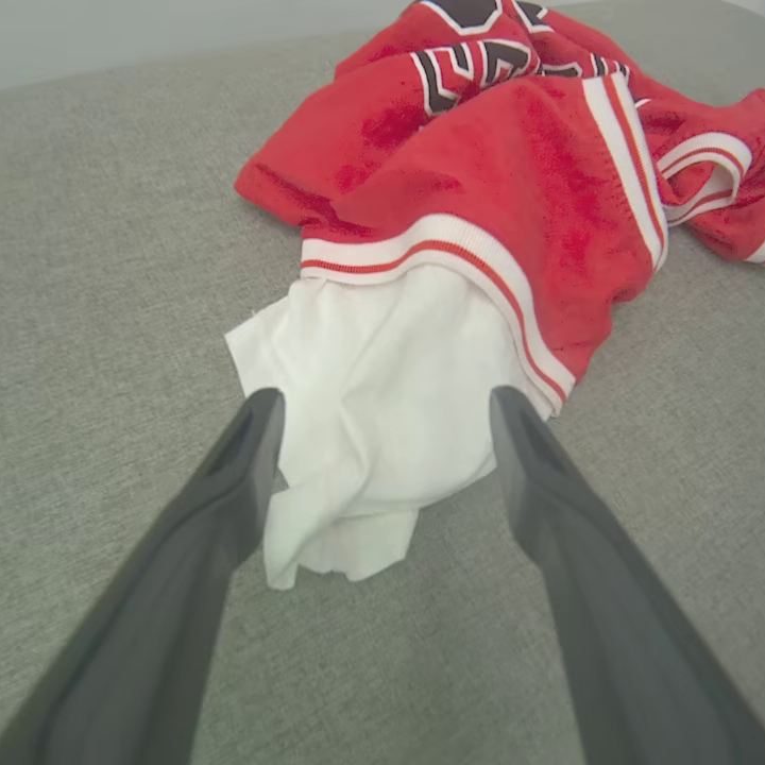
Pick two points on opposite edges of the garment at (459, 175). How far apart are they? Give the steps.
True size: about 16.4 cm
Opposite edges: (372, 39), (585, 370)
Size in pixels = sqrt((585 - 372)^2 + (370 - 39)^2) = 394 px
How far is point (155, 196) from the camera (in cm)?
23.6
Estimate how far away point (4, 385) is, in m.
0.176
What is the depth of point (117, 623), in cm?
5.9
